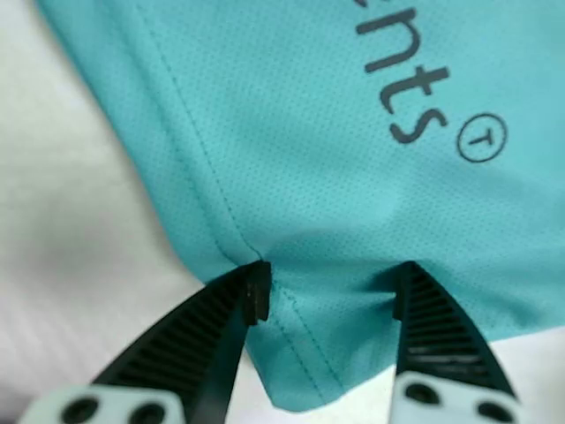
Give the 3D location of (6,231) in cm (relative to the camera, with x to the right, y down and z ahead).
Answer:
(-7.5, 0.5, 10.8)

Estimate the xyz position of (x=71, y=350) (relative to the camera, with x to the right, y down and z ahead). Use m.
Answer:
(-0.067, 0.044, 0.128)

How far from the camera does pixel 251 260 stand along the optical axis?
0.116m

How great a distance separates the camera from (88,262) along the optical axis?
0.372 ft

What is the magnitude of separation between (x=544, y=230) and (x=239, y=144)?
3.67 inches

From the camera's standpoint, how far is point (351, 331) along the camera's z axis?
0.129 m

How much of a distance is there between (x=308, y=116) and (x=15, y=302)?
0.334 feet

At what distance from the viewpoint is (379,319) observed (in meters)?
0.129

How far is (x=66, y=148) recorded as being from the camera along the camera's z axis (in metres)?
0.101

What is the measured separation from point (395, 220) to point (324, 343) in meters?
0.046

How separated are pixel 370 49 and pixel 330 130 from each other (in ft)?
0.070

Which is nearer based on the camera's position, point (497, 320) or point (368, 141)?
point (368, 141)

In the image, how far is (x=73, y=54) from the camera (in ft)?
0.306

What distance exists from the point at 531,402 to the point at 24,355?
178 millimetres

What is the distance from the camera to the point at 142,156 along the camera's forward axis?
0.337ft

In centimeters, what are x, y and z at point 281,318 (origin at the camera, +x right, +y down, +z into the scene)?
(0.0, 3.3, 12.4)

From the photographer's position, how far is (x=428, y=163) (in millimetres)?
110

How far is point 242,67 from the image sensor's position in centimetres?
9.8

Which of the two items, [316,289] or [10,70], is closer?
[10,70]

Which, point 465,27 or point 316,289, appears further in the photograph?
point 316,289
